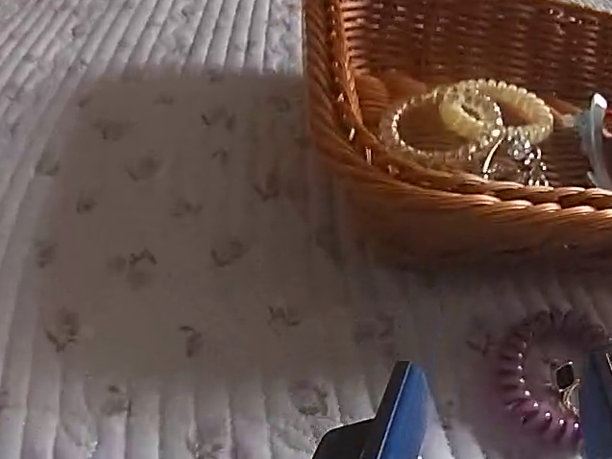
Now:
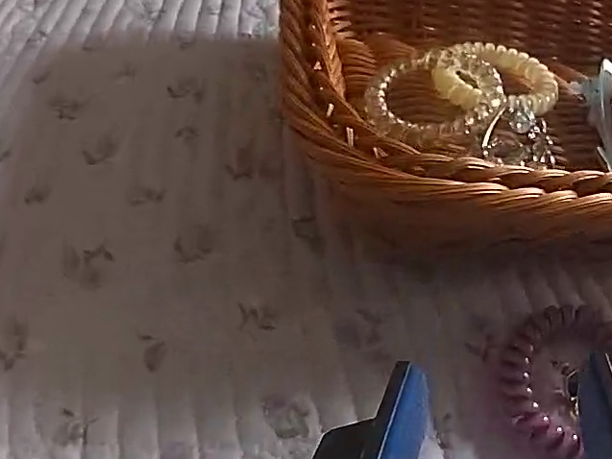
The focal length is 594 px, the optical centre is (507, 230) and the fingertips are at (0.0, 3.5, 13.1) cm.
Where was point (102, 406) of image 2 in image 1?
[145, 384]
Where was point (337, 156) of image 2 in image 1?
[356, 171]
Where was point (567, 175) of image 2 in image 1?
[556, 190]
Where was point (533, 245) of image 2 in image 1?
[527, 256]
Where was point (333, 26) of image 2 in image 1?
[352, 63]
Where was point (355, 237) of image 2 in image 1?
[369, 246]
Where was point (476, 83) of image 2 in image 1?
[478, 115]
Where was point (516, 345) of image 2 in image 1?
[511, 342]
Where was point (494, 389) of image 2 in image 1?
[492, 382]
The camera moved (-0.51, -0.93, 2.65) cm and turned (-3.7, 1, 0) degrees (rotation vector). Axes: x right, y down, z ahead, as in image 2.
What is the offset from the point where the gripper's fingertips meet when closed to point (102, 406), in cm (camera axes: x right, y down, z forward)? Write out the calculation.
Same point in image 1: (145, 384)
Lens distortion: too large to triangulate
Estimated depth ≈ 12.2 cm
Right of the camera ≈ -10.5 cm
Down from the camera ≈ 4.6 cm
Offset = (right, down, depth) - fingertips = (-10.5, 4.6, 12.2) - (0.0, 3.5, 13.1) = (-10.5, 1.1, -0.9) cm
Between the fingers? no
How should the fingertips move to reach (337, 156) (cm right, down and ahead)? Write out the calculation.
Same point in image 1: (356, 171)
Lens distortion: small
Without the rotation = (356, 171) rotated by (3.7, -1, 0) degrees = (344, 132)
Parallax in y = 132 - 156 = -24 px
Pixels from centre = 132 - 230 = -98 px
Depth = (focal length · move down - pixels from centre · move ahead) / parallax = (594 · (-0.93) - (-98) · 2.65) / (-24) = (-552.42 - (-259.7)) / (-24) = -292.72 / (-24) = 12.2 cm
Right of the camera = (x - centre x) · depth / focal length = (337 - 507) · 12.2 / 594 = -3.5 cm
Down from the camera = (y - centre y) · depth / focal length = (156 - 230) · 12.2 / 594 = -1.5 cm
Offset = (right, down, depth) - fingertips = (-3.5, -1.5, 12.2) - (0.0, 3.5, 13.1) = (-3.5, -5.0, -0.9) cm
Between the fingers? no
